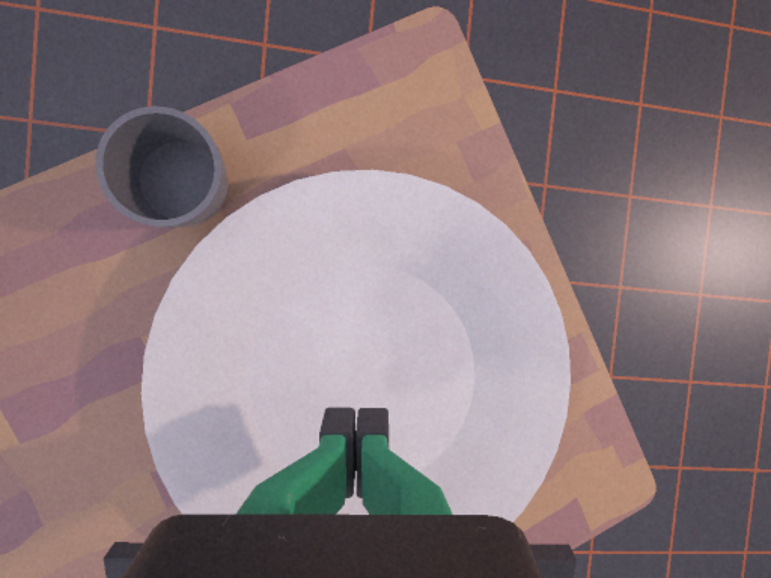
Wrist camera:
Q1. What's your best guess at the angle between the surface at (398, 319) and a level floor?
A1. approximately 0 deg

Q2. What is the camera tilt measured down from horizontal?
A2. approximately 81 deg

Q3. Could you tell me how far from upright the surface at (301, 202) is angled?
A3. approximately 68 deg

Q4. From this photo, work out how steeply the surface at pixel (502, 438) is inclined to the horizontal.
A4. approximately 23 deg

